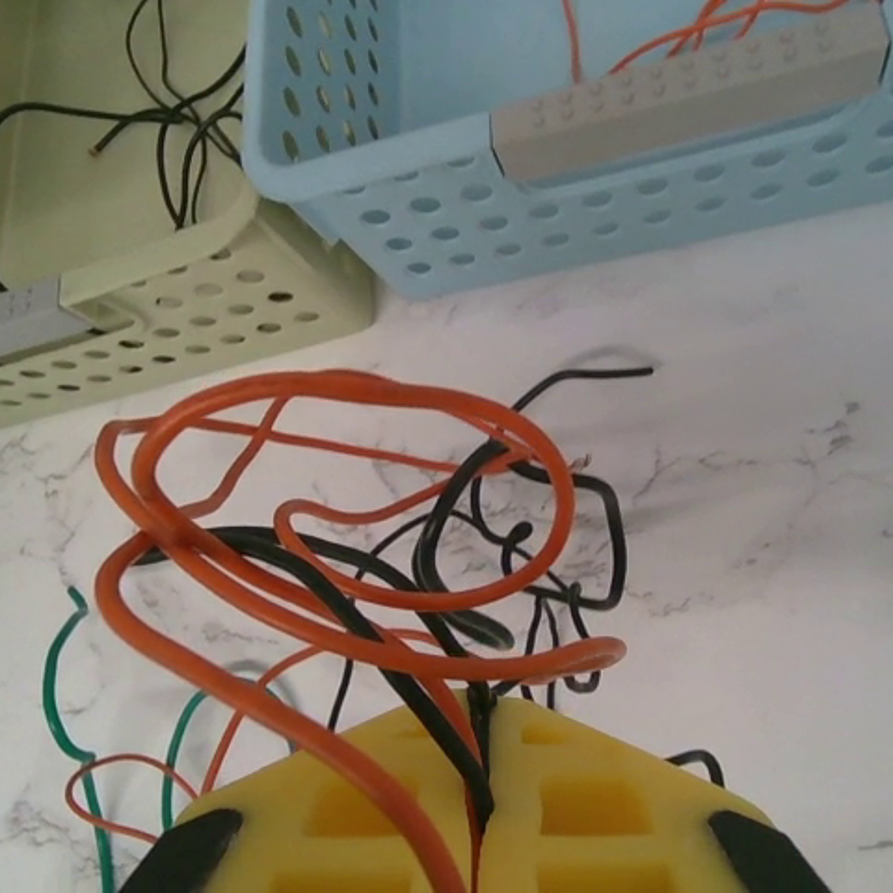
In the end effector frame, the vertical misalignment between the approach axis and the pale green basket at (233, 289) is two centimetres up.
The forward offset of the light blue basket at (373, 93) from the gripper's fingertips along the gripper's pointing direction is twenty-two centimetres.
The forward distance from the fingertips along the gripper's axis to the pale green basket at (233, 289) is fourteen centimetres.
